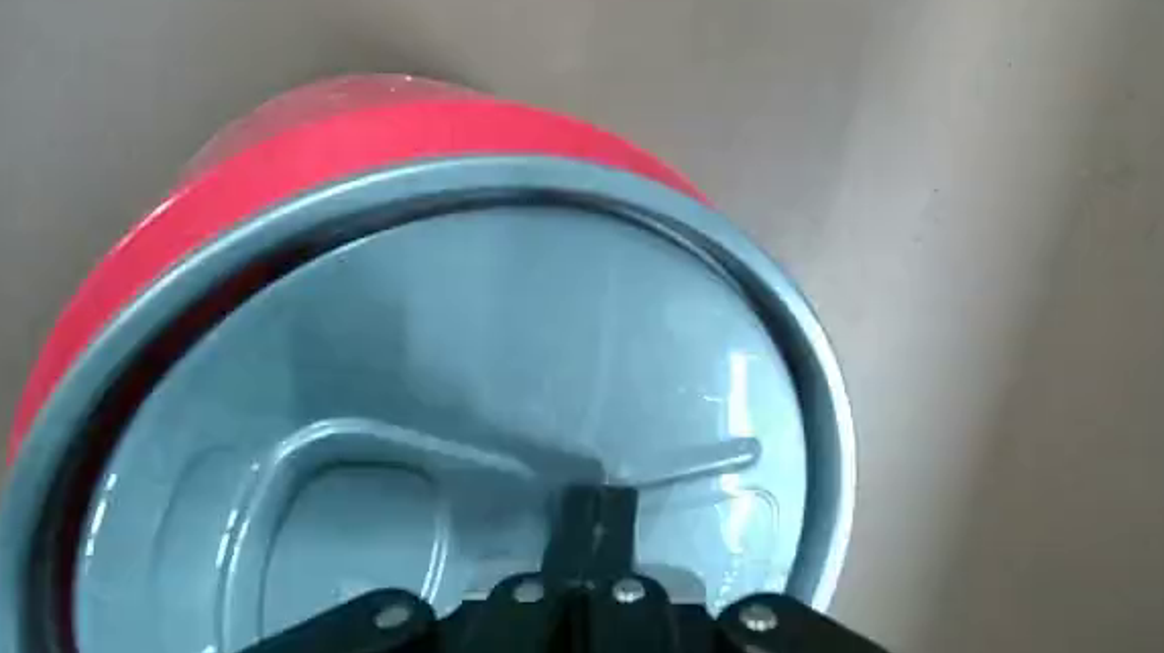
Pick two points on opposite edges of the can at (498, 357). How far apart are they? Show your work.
True span ≈ 13.7 cm
Edge pixels: (14, 442), (805, 304)
Span in the image = √((805 − 14)² + (442 − 304)²) = 803 px
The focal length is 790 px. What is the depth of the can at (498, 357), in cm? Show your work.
Depth = focal length × true span / span in the image = 790 × 13.7 / 803 = 13.5 cm
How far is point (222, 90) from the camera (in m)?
0.29
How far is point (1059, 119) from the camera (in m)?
0.46
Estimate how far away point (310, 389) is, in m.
0.14
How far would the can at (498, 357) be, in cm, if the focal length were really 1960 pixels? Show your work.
Depth = focal length × true span / span in the image = 1960 × 13.7 / 803 = 33.4 cm
